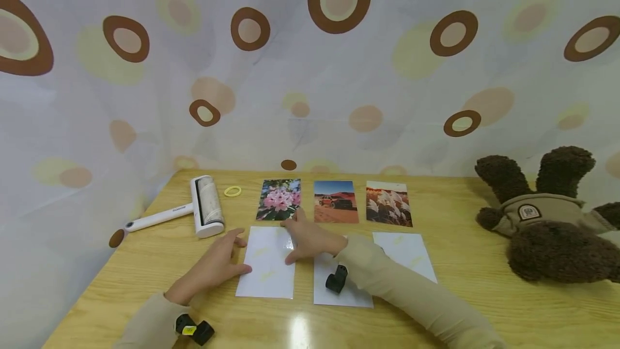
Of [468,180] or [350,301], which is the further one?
[468,180]

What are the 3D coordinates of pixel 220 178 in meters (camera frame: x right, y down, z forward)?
(-0.232, 0.010, 0.664)

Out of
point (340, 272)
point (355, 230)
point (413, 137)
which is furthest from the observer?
point (413, 137)

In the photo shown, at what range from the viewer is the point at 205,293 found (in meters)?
0.431

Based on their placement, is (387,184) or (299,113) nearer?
(299,113)

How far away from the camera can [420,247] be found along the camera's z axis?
1.603ft

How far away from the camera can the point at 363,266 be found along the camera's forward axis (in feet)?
1.229

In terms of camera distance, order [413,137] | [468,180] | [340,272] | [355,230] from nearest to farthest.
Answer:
[340,272] → [355,230] → [413,137] → [468,180]

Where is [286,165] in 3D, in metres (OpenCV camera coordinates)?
(-0.049, -0.031, 0.673)

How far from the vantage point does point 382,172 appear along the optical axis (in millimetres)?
645

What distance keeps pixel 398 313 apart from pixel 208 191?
1.552ft

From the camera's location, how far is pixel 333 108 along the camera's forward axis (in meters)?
0.535

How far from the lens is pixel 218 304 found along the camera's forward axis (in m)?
0.414

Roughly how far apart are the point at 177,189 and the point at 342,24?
0.566m

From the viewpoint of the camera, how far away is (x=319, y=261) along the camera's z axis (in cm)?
47.3

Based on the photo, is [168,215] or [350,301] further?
[168,215]

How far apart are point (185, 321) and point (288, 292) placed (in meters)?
0.166

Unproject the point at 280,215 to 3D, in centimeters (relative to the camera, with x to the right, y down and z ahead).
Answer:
(-5.6, 10.4, 56.2)

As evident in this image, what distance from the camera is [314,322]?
0.383 metres

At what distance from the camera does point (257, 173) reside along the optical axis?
0.679 meters

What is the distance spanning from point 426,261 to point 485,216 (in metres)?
0.179

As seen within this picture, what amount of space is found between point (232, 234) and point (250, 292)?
11.7 cm

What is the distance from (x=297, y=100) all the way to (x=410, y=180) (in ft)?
1.251
